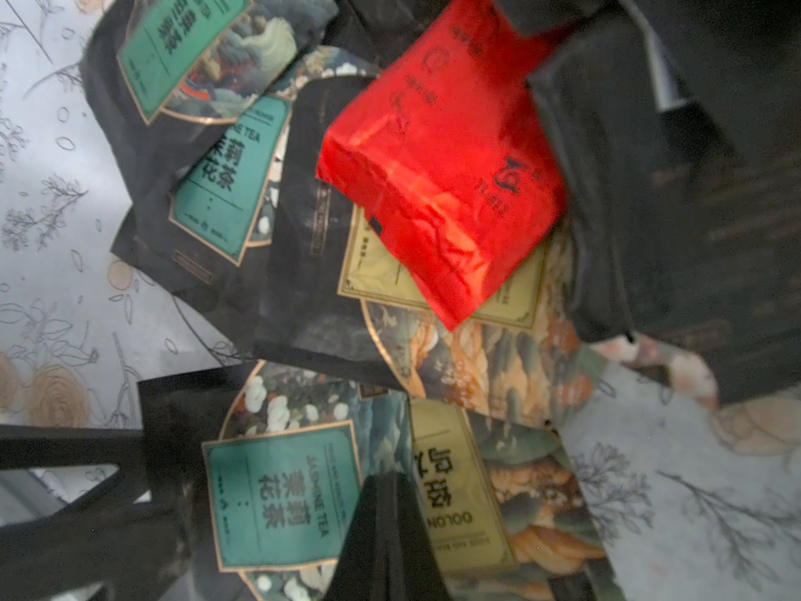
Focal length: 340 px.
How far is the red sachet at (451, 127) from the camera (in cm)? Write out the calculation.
Physical size ≈ 4.9 cm
Opposite edges: (391, 67), (550, 227)
Size in the image = √((550 − 391)² + (227 − 67)²) = 226 px
Depth = focal length × physical size / size in the image = 340 × 4.9 / 226 = 7.4 cm
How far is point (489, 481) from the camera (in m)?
0.089
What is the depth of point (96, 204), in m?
0.135
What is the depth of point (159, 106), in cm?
11.2
